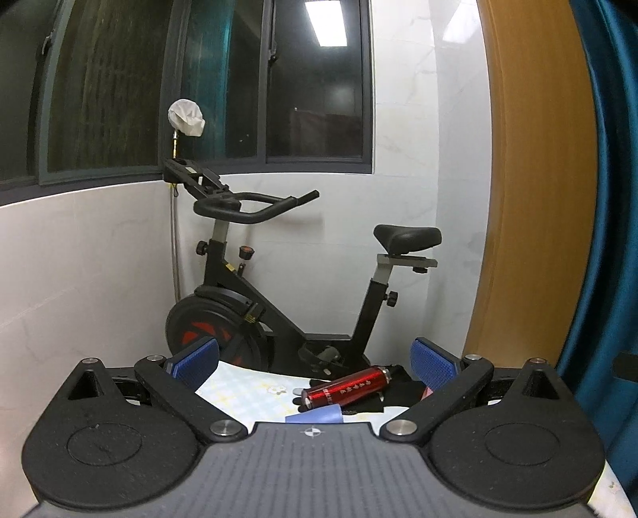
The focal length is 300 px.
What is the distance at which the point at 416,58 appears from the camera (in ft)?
3.075

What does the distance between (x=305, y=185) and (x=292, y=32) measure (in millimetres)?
785

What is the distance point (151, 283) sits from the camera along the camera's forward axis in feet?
3.641

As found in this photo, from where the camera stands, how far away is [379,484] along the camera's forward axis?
4.3 centimetres

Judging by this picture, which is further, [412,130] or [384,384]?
[412,130]

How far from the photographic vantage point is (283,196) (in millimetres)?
1200

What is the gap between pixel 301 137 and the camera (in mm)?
1221

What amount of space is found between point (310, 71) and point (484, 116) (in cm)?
86.4

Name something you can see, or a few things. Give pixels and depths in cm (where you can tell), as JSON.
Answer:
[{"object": "exercise bike", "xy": [255, 311], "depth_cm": 102.9}, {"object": "blue cup", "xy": [315, 416]}]

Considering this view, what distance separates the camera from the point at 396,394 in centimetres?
61.1

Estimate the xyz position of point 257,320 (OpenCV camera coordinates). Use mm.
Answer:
(-214, 186, 1051)

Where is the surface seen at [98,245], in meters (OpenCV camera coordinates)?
(-0.744, -0.080, 0.812)

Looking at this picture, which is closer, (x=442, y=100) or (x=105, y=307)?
(x=105, y=307)

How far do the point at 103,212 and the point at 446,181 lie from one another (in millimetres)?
1229

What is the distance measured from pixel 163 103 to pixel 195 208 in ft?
2.844

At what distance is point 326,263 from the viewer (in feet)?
4.091

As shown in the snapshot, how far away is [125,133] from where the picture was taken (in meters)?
1.071

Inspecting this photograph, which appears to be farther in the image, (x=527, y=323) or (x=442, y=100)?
(x=442, y=100)
